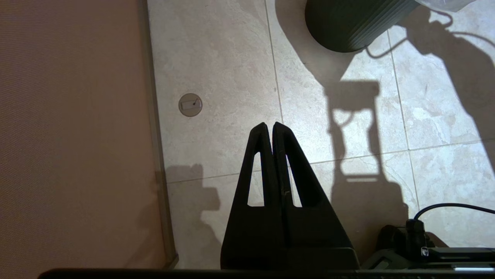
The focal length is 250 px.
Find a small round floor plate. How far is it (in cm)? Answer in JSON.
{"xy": [190, 102], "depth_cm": 62.9}
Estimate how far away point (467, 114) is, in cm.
63.5
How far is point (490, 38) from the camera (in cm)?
64.9
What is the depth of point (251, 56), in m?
0.641
